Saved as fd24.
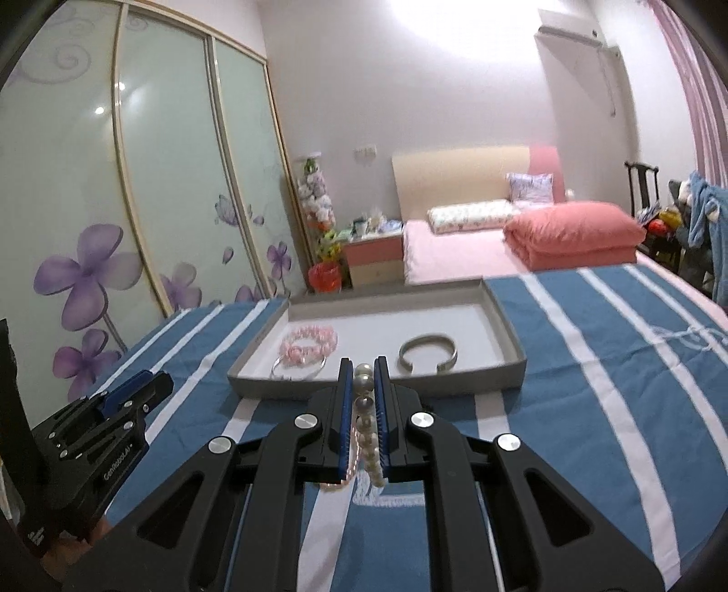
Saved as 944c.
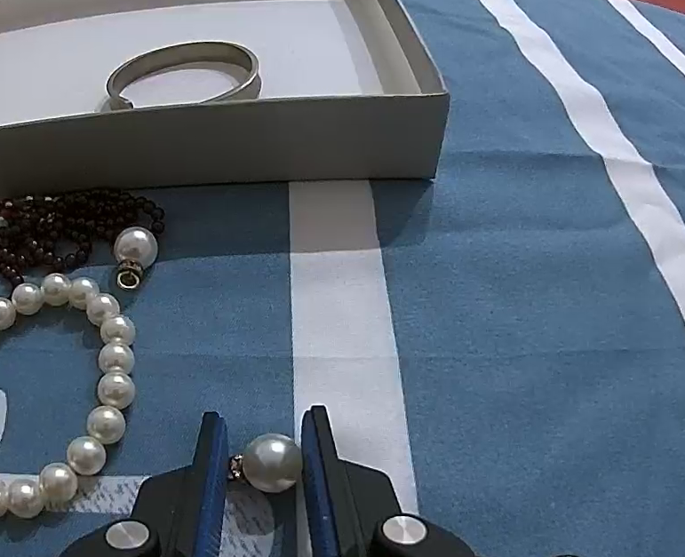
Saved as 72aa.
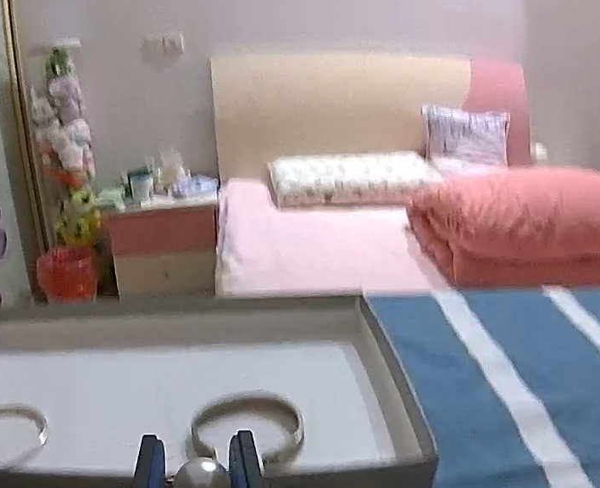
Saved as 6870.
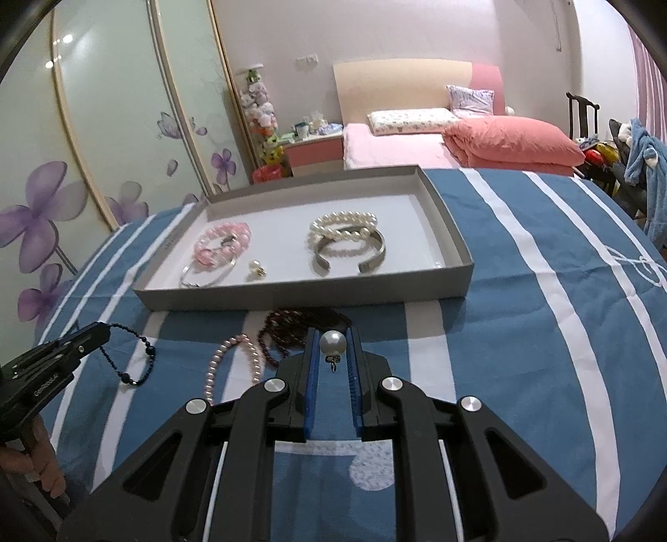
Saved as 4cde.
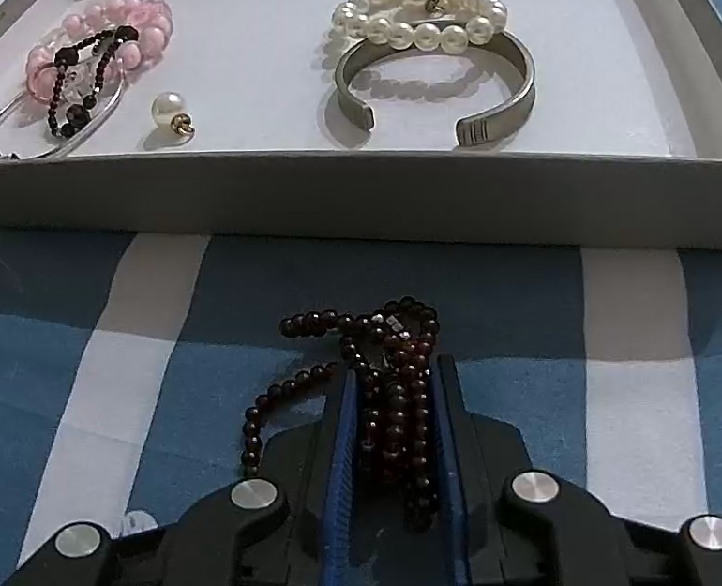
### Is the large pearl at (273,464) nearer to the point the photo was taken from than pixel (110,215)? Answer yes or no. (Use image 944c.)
yes

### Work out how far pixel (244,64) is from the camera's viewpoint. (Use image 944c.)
It's roughly 232 mm from the lens.

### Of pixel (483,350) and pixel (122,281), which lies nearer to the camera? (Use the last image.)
It looks like pixel (483,350) is nearer.

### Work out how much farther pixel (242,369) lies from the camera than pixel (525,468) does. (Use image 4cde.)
Roughly 57 mm.

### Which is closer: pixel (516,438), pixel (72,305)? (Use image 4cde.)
Pixel (516,438) is closer to the camera.

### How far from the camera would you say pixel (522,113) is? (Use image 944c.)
It's about 230 mm away.

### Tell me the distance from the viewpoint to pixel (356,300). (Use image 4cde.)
I'd estimate 146 mm.

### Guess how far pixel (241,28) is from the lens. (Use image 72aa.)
Roughly 2175 mm from the viewpoint.

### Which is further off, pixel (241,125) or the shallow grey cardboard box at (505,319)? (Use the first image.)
The more distant is pixel (241,125).

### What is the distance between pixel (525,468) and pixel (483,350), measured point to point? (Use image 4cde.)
Close to 53 mm.

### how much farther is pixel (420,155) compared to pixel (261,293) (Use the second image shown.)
Pixel (420,155) is 27 mm farther back.

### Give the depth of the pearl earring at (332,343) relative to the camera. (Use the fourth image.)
Looks like 117 mm.

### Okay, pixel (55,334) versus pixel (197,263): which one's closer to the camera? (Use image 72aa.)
It's pixel (55,334).

